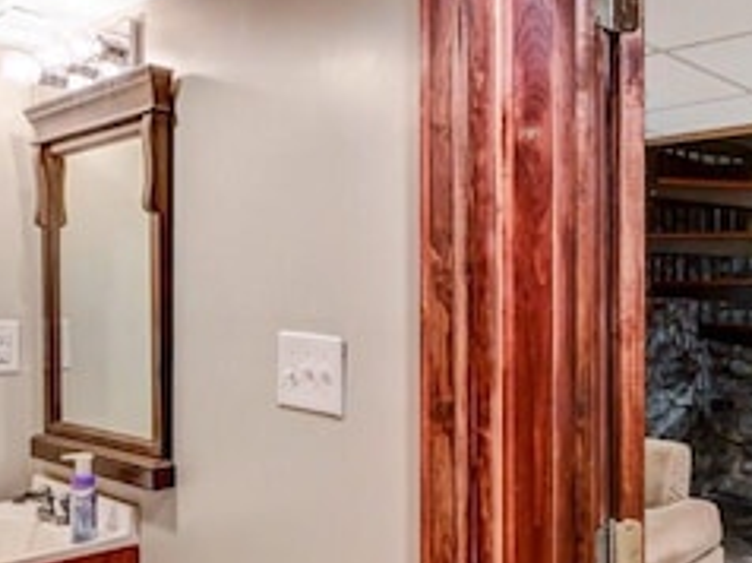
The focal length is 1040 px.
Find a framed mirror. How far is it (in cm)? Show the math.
Location: (109, 273)
Edges: (109, 77), (109, 476)
Apparent span = 476 - 77 = 399 px
True span: about 86.4 cm
Distance = focal length * true span / apparent span = 1040 * 86.4 / 399 = 225.2 cm
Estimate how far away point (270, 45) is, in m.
1.794
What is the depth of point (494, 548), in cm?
136.7
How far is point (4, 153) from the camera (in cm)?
243.7
